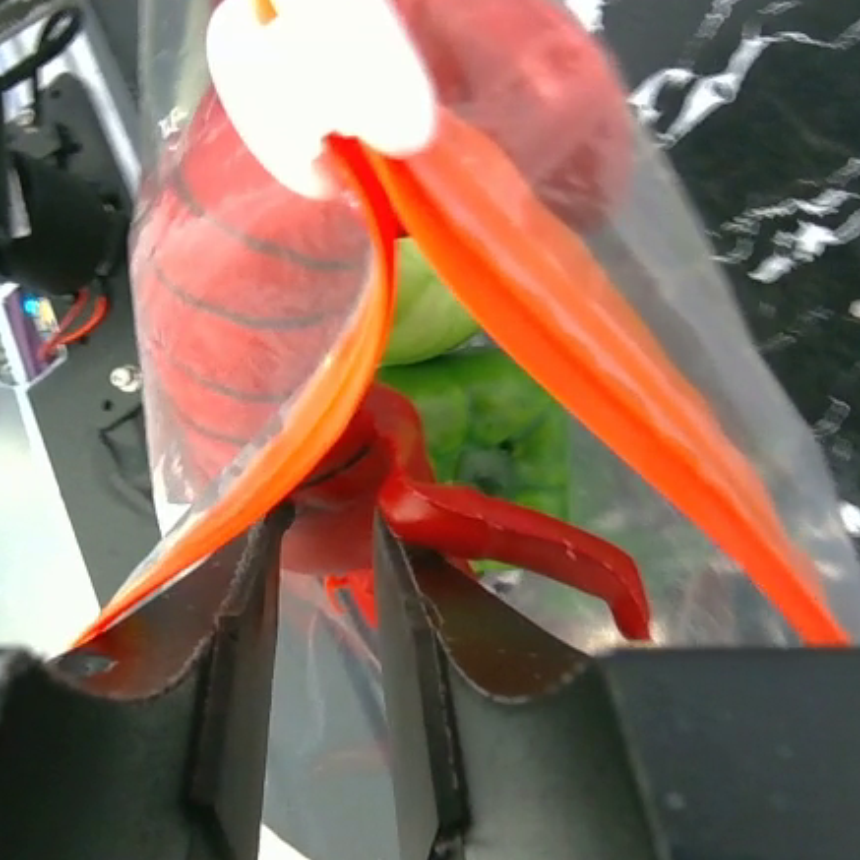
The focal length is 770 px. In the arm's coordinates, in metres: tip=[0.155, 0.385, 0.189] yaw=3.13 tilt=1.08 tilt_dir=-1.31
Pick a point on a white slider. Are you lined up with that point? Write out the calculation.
White slider: at (337, 65)
Spot straight below the gripper: (535, 523)
Offset right in the picture: about 0.036 m, ignoring height (the point only appears left of the landing spot because of the viewpoint)
Offset up in the picture: about 0.046 m
Picture right, in the arm's axes = (cos(yaw), sin(yaw)) = (cos(3.13), sin(3.13)) = (-1.000, 0.012)
Picture up, in the arm's axes = (-sin(yaw), cos(yaw)) = (-0.012, -1.000)
Move = offset right * picture right + offset up * picture up = 0.036 * (-1.000, 0.012) + 0.046 * (-0.012, -1.000) = (-0.037, -0.046) m
Target = tip + move = (0.155, 0.385) + (-0.037, -0.046) = (0.118, 0.339) m
Distance to move = sqrt((-0.037)^2 + (-0.046)^2) = 0.059 m
Lined up (within 0.02 m)? 0.059 >= 0.02, so no
